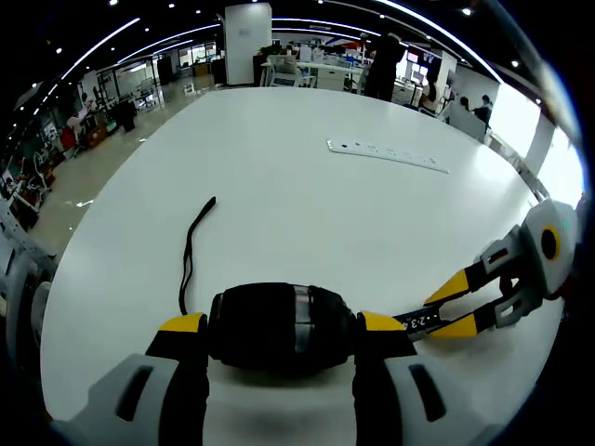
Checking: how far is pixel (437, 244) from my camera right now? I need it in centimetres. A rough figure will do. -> Approximately 20 centimetres.
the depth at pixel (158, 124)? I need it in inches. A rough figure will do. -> Close to 96 inches.
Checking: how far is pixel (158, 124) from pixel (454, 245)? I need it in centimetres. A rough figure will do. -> ~368 centimetres
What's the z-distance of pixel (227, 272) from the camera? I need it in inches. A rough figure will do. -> Maybe 7 inches.
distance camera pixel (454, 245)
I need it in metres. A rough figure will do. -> The depth is 0.20 metres.
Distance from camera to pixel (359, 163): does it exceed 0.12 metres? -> Yep.
